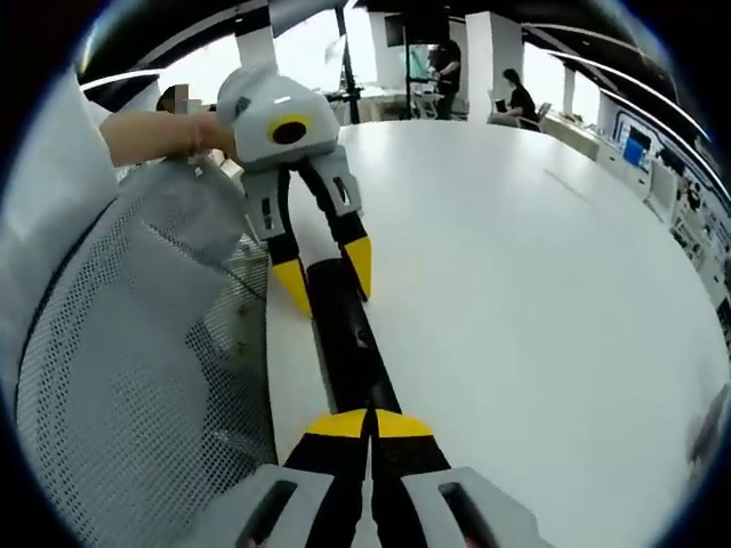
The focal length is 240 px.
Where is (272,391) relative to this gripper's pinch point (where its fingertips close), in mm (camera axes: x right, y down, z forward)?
(-78, 15, 25)

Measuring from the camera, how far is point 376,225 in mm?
261

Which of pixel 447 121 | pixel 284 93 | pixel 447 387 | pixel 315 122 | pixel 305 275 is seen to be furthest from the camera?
pixel 447 121

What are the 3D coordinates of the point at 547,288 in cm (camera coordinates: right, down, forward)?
(17.7, -0.4, 18.7)

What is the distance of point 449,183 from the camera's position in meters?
0.32

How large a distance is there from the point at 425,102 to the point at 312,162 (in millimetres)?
2385

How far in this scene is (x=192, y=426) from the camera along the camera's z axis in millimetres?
96

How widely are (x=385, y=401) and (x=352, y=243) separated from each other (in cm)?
11.5

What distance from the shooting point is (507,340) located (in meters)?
0.16

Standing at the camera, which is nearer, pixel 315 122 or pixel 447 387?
pixel 315 122

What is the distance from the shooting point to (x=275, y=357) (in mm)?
169

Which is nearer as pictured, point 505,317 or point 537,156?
point 505,317

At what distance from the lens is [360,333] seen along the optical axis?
0.16m

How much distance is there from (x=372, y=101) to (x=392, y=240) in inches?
86.61

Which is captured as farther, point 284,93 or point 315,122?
point 315,122

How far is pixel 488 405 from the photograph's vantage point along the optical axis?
0.13m

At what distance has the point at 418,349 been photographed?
6.54 inches

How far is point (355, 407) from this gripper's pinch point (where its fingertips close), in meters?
0.02

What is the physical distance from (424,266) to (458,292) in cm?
4.1

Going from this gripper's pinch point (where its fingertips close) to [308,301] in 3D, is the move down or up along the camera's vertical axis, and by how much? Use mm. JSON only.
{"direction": "up", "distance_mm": 48}

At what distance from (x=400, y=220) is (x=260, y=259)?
0.16 m

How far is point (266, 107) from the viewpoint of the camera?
0.10 metres

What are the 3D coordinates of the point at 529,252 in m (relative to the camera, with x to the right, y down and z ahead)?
(0.179, -0.043, 0.219)

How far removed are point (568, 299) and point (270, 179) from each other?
0.952 feet

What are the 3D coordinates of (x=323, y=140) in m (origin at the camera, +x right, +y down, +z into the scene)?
(-0.029, -0.103, 0.139)

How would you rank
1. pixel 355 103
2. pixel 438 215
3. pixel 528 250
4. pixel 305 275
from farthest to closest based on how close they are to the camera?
pixel 355 103 → pixel 438 215 → pixel 528 250 → pixel 305 275

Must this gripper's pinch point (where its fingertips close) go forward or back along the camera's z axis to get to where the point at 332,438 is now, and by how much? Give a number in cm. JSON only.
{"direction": "back", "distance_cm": 5.3}
